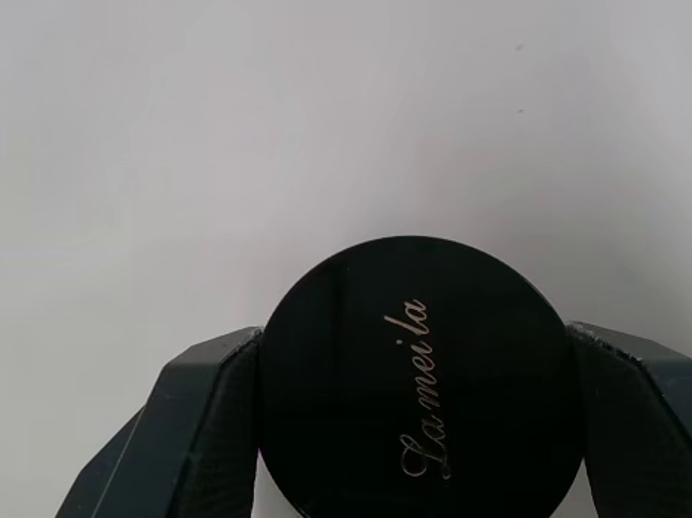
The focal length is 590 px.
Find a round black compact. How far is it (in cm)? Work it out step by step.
Pixel: (422, 432)
Endpoints: (262, 402), (578, 402)
Apparent size = 578 − 262 = 316 px
True size ≈ 4.5 cm
Depth = focal length × true size ÷ apparent size = 590 × 4.5 ÷ 316 = 8.4 cm
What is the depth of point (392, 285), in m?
0.09
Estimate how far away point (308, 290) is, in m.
0.09
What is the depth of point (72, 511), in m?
0.06
